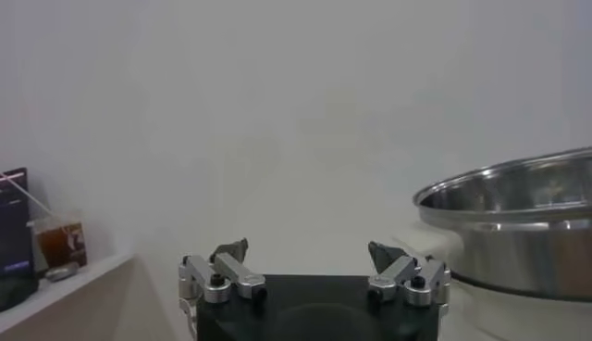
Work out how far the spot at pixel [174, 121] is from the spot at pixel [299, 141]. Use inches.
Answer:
Looks like 11.6 in.
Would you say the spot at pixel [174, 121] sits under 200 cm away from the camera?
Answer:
yes
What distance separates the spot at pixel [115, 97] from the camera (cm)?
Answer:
About 70.9 cm from the camera.
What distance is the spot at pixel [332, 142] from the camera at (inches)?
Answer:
27.5 in from the camera.
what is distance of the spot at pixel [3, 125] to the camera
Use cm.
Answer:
Somewhere near 72.2 cm.
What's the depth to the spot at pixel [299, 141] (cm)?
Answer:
It's about 70.1 cm away.
